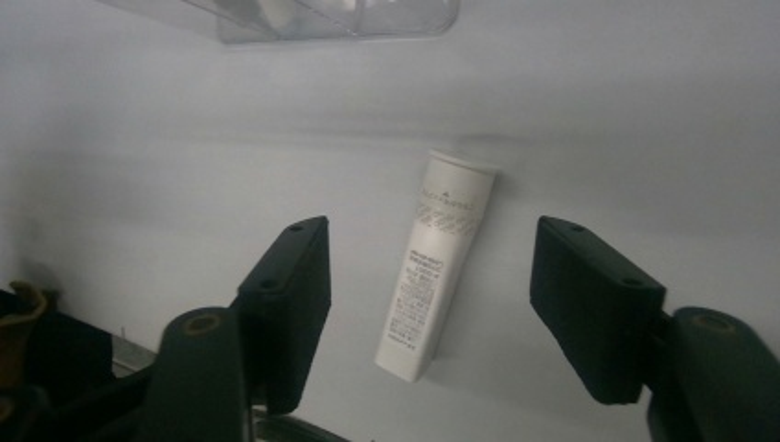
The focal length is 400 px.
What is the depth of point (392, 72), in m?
0.165
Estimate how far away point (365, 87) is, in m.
0.171
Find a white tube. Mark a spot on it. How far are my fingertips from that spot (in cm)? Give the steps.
Where the fingertips would meet: at (421, 244), depth ≈ 11.2 cm
White tube: at (458, 179), depth ≈ 13.4 cm
Forward = object depth - fingertip depth = 13.4 - 11.2 = 2.2 cm
Right of the fingertips ≈ 1.4 cm
Down from the fingertips ≈ -2.0 cm
Straight-line distance = sqrt(forward^2 + right^2 + down^2) = sqrt(2.2^2 + 1.4^2 + (-2.0)^2) = 3.3 cm
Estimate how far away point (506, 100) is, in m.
0.146
